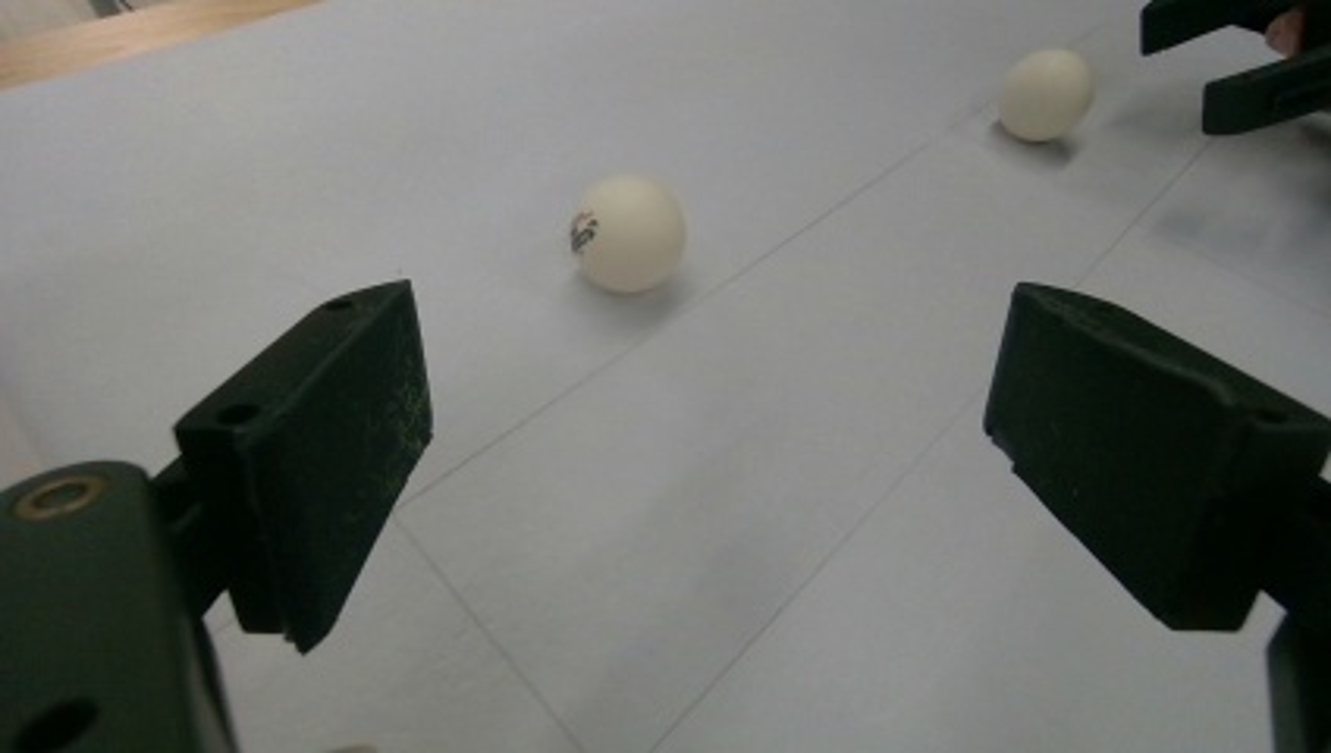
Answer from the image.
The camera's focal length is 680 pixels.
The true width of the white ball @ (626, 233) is 4 cm.
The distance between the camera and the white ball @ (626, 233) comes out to 22 cm.
